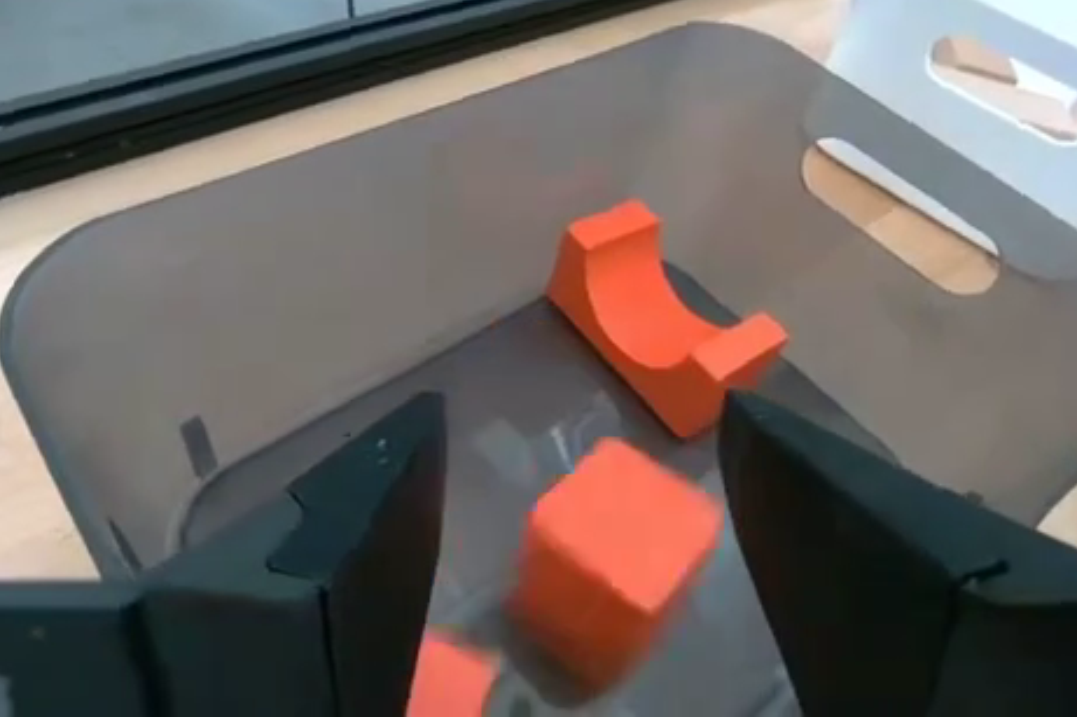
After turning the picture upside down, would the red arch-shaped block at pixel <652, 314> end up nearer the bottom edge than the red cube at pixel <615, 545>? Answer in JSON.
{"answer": "yes"}
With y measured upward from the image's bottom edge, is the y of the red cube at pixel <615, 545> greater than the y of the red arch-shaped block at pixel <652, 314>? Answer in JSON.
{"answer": "no"}
